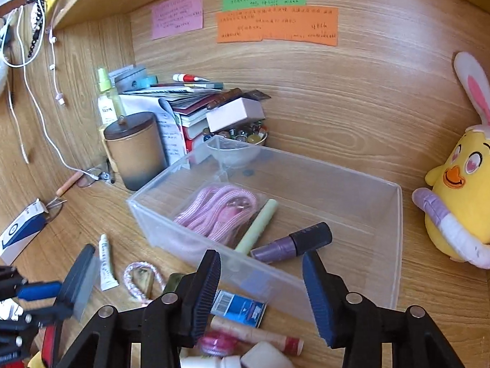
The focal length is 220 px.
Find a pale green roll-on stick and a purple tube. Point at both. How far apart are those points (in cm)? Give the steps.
Pale green roll-on stick: at (263, 219), depth ~ 27.7 cm
Purple tube: at (316, 236), depth ~ 23.6 cm
Difference across the image ~ 6.1 cm
Depth difference = 27.7 - 23.6 = 4.1 cm
Total distance = sqrt(difference across the image**2 + depth difference**2) = sqrt(6.1**2 + 4.1**2) = 7.3 cm
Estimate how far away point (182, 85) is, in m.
0.338
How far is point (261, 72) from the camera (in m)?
0.328
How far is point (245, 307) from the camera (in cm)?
19.2
